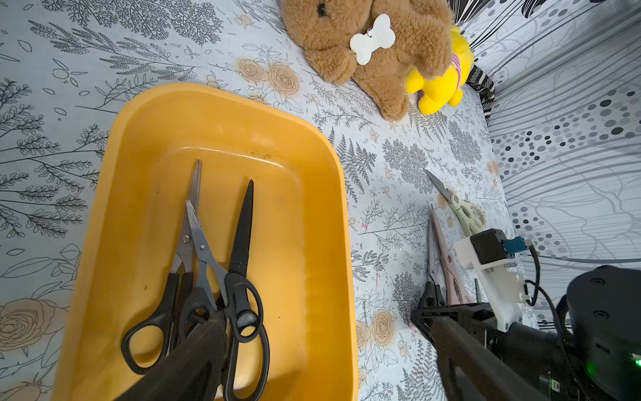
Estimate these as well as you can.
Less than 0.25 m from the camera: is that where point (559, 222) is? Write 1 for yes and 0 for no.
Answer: 0
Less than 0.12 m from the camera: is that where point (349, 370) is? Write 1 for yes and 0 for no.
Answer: 0
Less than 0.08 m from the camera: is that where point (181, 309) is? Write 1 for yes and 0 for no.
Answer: 0
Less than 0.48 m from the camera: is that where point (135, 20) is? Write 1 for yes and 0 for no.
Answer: 1
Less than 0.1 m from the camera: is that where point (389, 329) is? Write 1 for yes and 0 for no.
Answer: 0
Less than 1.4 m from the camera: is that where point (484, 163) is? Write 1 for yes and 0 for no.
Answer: 1
